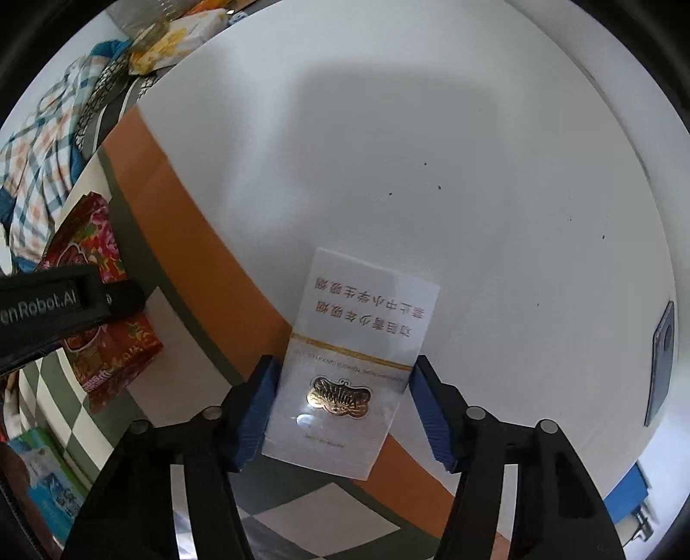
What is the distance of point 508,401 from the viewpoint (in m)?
0.105

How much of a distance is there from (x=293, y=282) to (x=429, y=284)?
0.172 feet

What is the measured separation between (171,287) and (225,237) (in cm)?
3.6

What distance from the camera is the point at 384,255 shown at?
10.0 centimetres

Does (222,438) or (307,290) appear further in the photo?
(307,290)

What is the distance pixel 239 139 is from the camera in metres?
0.096

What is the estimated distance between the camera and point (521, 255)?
99mm

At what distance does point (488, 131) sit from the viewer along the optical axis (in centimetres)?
9.4

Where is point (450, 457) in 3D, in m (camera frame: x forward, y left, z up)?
(0.063, -0.032, -0.049)

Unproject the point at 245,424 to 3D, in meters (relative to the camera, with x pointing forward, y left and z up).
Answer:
(0.072, 0.031, -0.041)

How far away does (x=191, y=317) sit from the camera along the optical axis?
0.104 metres

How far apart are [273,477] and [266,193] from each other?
137 mm

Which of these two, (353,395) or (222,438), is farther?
(353,395)

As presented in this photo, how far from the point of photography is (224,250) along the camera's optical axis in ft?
0.330

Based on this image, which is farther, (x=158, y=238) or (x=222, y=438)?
(x=158, y=238)

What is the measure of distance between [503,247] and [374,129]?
2.92 inches

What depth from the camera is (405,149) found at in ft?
0.315

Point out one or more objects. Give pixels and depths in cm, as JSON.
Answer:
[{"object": "white counter", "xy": [430, 151], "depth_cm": 9.6}]
